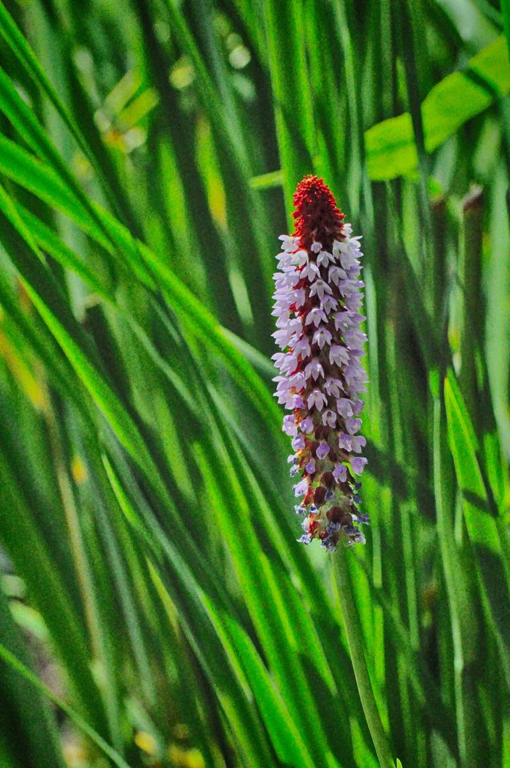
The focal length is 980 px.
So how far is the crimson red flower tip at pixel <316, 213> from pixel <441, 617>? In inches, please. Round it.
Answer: 6 inches
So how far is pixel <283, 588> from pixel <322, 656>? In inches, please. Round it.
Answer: 1 inch
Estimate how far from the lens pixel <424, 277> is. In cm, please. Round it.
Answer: 35 centimeters
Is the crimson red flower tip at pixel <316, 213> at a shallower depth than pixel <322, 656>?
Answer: yes
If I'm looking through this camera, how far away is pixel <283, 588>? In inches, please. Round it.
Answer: 12 inches
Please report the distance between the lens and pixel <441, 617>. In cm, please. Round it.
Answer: 34 centimeters
